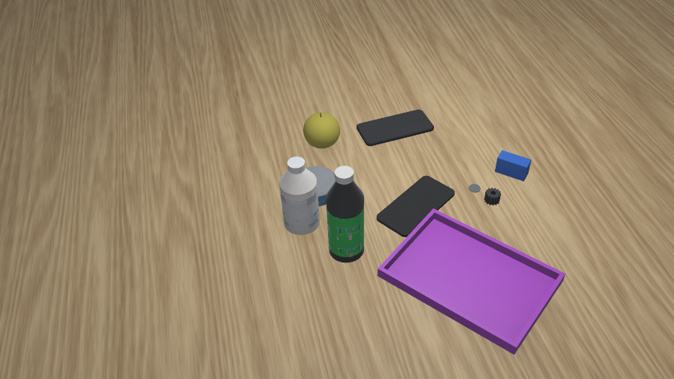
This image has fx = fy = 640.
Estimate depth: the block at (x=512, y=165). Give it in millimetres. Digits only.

1245

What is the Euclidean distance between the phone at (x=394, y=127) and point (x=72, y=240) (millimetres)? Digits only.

677

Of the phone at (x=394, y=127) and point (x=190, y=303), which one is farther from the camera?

phone at (x=394, y=127)

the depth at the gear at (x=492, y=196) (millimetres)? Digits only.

1200

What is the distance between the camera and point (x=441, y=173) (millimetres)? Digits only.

1280

